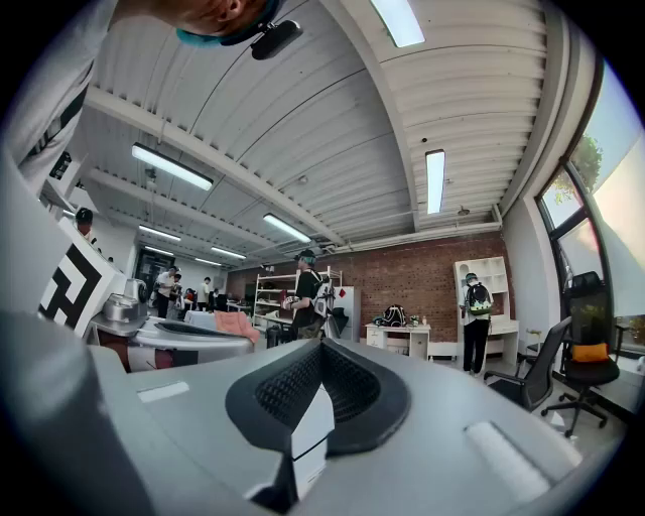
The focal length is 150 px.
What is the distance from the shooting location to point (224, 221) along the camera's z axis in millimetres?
3174

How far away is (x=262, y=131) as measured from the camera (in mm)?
1282

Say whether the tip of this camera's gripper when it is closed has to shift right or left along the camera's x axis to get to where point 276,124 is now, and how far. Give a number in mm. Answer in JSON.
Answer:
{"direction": "left", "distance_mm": 468}

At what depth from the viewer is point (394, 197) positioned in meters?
2.280

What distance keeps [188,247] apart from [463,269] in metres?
8.117

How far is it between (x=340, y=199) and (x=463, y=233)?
8.358ft

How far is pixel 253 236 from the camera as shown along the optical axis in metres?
3.882

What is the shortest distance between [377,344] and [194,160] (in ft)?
13.740

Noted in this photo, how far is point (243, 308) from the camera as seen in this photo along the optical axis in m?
5.198

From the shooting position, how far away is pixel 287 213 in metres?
2.925

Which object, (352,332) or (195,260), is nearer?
(352,332)

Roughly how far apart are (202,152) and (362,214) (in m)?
2.718

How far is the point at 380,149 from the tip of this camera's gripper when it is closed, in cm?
205.2

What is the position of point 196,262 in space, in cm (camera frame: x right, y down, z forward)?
(-504.6, 0.9, 505.2)

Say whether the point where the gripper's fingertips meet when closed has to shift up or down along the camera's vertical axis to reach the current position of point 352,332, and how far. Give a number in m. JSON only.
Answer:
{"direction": "down", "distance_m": 1.342}

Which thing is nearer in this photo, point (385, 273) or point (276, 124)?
point (276, 124)

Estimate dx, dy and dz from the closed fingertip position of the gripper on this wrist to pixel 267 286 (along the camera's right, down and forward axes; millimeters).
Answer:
(-1787, 746, 4664)

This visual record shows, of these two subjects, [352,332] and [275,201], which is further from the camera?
[352,332]

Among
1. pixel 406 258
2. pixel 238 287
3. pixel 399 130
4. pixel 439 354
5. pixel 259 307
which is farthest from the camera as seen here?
pixel 238 287

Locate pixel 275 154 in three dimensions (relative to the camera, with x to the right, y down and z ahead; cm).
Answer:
(-57.9, -132.7, 160.5)

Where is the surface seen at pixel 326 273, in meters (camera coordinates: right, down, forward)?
(0.079, 0.265, 3.518)

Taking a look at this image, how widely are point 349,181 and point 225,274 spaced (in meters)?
6.172

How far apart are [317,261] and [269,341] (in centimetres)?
368.1

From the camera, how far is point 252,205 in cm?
262.9

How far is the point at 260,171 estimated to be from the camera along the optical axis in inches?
73.59

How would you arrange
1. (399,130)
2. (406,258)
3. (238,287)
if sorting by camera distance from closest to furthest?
(399,130), (406,258), (238,287)

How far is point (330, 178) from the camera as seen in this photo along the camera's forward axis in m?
2.010
